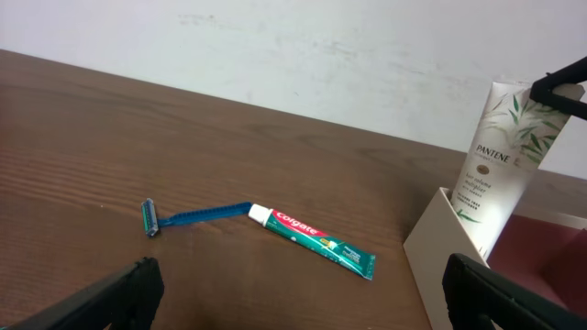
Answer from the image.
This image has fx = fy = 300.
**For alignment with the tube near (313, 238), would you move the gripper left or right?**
right

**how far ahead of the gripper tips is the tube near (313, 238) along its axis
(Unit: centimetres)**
17.9

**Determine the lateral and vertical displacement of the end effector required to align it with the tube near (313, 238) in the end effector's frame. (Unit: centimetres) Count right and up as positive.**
(1.8, -13.6)

